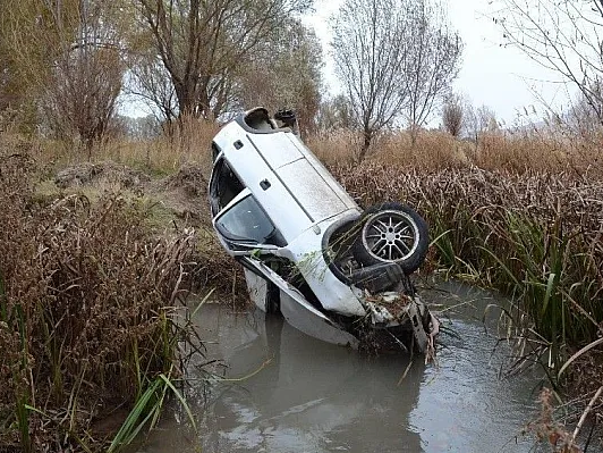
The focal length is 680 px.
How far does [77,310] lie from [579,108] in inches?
156

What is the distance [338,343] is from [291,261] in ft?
2.49

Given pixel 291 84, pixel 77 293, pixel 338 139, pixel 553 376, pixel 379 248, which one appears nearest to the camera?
pixel 77 293

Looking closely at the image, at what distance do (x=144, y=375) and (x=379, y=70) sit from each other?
38.9 ft

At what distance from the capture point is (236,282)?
725 cm

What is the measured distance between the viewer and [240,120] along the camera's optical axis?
6772 millimetres

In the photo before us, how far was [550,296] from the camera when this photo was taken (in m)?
4.66

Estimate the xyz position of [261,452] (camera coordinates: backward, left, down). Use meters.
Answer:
(-3.78, 0.22, 1.25)

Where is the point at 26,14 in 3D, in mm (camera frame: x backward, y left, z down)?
(-14898, 5913, -4563)

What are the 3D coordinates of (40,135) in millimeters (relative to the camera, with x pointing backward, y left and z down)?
(-12942, 4886, -1697)

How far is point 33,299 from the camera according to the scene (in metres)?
3.21

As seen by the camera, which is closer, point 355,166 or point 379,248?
point 379,248

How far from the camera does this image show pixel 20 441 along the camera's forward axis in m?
3.04

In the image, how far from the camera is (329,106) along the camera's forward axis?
22.2 m

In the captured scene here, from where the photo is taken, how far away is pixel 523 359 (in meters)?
4.79

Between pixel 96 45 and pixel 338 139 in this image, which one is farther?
pixel 338 139

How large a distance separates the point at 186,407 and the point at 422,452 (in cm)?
136

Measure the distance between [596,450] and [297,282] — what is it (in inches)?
104

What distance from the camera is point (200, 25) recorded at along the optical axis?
59.3ft

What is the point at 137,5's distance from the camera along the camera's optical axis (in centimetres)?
1759

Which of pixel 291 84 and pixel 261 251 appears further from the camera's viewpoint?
pixel 291 84

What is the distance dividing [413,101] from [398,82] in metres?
0.60

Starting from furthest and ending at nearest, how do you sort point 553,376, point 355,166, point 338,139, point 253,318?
point 338,139, point 355,166, point 253,318, point 553,376
